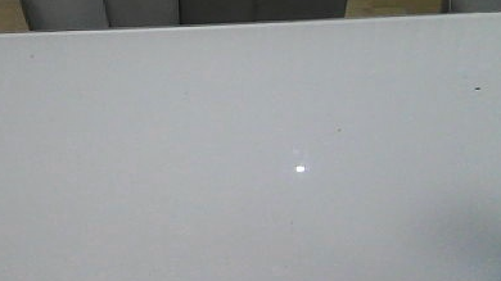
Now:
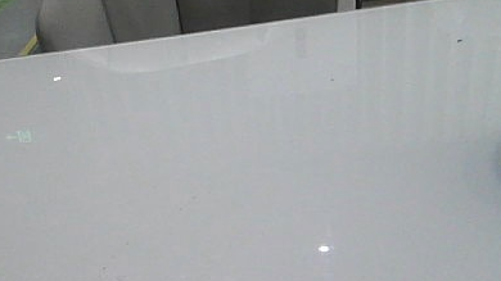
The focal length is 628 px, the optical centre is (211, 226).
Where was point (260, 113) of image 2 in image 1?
[259, 169]
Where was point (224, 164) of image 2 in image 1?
[218, 245]
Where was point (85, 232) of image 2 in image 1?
out of view
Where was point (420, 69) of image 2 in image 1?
[432, 127]
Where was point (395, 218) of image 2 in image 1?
out of view
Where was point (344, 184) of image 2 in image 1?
out of view
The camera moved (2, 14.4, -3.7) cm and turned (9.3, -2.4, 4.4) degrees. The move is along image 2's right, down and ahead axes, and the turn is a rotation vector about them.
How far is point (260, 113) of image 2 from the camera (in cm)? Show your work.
In image 1: (259, 169)
Lens distortion: small
With the camera's turn undone = (259, 169) rotated by (-9.3, 2.4, -4.4) degrees = (285, 267)
Parallax in y = 267 − 113 = 154 px
Pixels from centre = 267 − 226 = 41 px
Depth = (focal length × move down − pixels from centre × move ahead) ÷ parallax = (628 × 14.4 − 41 × (-3.7)) ÷ 154 = (9043.2 − (-151.7)) ÷ 154 = 9194.9 ÷ 154 = 59.7 cm
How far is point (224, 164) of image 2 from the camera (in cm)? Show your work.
In image 1: (218, 245)
Lens distortion: small
With the camera's turn undone = (218, 245) rotated by (-9.3, 2.4, -4.4) degrees = (250, 347)
Parallax in y = 347 − 164 = 183 px
Pixels from centre = 347 − 226 = 121 px
Depth = (focal length × move down − pixels from centre × move ahead) ÷ parallax = (628 × 14.4 − 121 × (-3.7)) ÷ 183 = (9043.2 − (-447.7)) ÷ 183 = 9490.9 ÷ 183 = 51.9 cm
